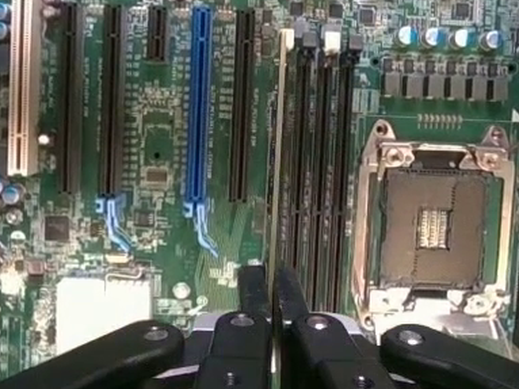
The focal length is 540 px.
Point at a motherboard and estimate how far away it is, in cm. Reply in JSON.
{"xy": [156, 141], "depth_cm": 25.4}
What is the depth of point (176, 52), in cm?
25.3
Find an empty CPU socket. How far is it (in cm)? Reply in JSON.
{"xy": [432, 218], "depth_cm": 25.6}
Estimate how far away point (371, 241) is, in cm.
25.6
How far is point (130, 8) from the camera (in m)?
0.25
